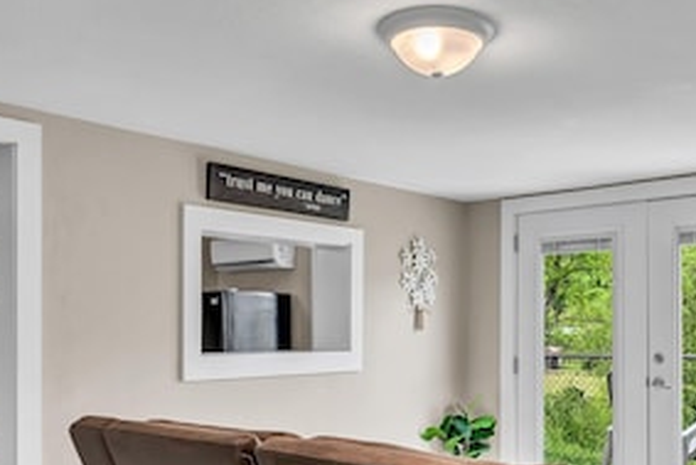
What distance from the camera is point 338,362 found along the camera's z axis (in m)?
4.62

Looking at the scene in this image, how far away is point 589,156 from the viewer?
402cm

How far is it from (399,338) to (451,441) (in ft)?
2.48

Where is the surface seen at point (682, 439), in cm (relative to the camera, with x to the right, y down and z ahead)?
(191, 118, 424)

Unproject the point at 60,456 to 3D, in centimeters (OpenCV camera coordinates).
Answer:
(-120, 95, 340)

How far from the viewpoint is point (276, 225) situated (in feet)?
14.3

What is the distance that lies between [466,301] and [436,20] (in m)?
3.51

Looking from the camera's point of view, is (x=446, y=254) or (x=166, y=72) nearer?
(x=166, y=72)

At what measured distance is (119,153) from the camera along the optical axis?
12.3 feet

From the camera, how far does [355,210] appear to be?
4809 millimetres

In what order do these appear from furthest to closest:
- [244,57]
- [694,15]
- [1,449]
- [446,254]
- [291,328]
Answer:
[446,254]
[291,328]
[1,449]
[244,57]
[694,15]

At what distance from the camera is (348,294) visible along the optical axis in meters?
4.74

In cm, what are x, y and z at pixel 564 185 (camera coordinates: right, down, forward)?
(134, -28, 483)

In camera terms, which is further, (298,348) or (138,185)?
(298,348)

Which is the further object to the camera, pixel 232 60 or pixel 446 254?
pixel 446 254

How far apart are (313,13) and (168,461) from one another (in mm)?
1293

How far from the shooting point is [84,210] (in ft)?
11.8

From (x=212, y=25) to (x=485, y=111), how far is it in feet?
4.16

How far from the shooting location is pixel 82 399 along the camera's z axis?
3492mm

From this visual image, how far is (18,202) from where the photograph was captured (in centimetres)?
339

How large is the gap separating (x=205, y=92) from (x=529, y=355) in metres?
2.95

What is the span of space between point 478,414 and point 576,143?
7.58ft

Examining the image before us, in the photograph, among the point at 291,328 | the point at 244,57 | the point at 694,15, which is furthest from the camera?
the point at 291,328
